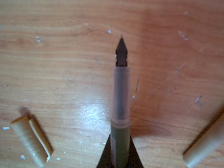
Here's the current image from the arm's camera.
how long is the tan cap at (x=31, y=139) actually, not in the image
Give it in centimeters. 5.6 cm.
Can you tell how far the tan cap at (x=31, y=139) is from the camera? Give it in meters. 0.102 m.
